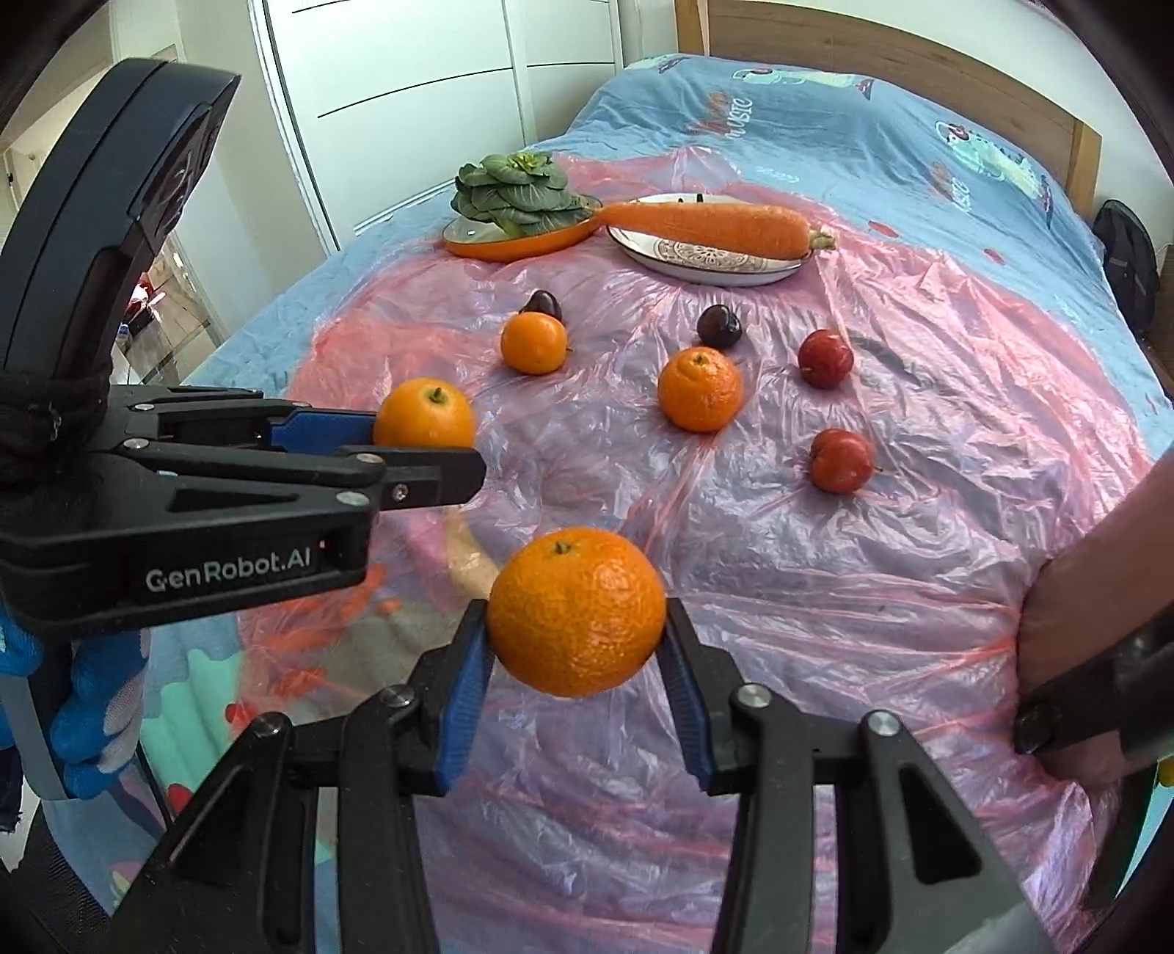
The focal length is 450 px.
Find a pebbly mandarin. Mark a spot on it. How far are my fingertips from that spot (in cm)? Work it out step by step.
Where the fingertips would meet: at (577, 617), depth ≈ 12.9 cm
Pebbly mandarin: at (577, 613), depth ≈ 9.5 cm
Ahead = object depth - fingertip depth = 9.5 - 12.9 = -3.4 cm
Right of the fingertips ≈ 0.0 cm
Down from the fingertips ≈ -1.1 cm
Total distance = sqrt(ahead^2 + right^2 + down^2) = sqrt((-3.4)^2 + 0.0^2 + (-1.1)^2) = 3.6 cm
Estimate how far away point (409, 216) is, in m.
0.517
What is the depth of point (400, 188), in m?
0.842
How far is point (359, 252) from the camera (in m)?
0.465
